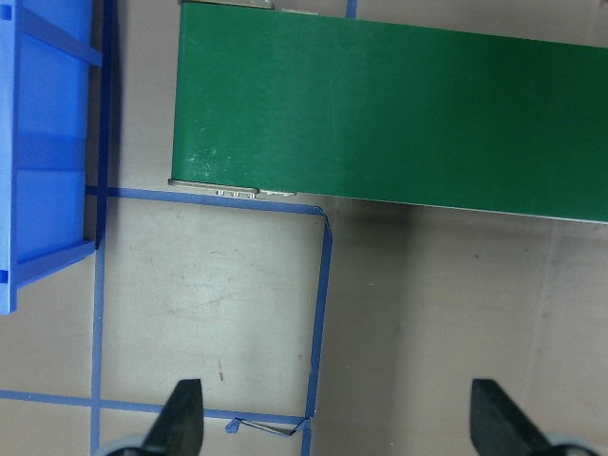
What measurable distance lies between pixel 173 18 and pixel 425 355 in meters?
0.440

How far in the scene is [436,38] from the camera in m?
0.375

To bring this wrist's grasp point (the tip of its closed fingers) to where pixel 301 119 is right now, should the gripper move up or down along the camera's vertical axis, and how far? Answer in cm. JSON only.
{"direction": "up", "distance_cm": 15.4}

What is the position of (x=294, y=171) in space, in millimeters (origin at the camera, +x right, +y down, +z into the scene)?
(-10, -51, 388)

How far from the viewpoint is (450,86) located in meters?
0.380

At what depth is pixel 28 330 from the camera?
1.580ft

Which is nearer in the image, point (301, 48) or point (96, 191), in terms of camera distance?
point (301, 48)

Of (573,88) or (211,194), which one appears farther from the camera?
(211,194)

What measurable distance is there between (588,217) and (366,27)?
259mm

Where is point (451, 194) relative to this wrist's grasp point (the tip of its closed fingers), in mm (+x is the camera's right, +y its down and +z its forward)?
(117, -89, 231)

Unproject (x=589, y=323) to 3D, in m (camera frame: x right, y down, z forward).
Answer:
(0.312, 0.103, 0.484)

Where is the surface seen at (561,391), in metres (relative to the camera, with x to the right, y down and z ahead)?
(0.288, 0.183, 0.495)

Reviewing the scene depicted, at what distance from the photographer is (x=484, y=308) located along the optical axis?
48.0cm

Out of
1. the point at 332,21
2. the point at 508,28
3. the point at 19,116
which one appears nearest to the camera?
the point at 19,116

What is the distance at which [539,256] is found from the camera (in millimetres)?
472

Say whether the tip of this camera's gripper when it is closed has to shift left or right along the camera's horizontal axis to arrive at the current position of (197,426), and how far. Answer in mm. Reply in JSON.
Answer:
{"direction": "left", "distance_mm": 47}

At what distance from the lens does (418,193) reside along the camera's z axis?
15.40 inches

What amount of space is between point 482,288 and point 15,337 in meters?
0.513

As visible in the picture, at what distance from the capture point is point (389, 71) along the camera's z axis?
378 millimetres

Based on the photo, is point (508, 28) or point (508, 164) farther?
point (508, 28)

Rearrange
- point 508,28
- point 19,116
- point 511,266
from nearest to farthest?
point 19,116 < point 508,28 < point 511,266

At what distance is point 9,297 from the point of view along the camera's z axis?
0.332 metres

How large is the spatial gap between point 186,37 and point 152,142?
0.406 feet

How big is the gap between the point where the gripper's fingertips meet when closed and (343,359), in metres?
0.340

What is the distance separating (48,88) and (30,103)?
31mm

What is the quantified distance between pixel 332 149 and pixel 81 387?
0.384 meters

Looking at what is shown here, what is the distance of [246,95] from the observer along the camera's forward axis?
14.93 inches
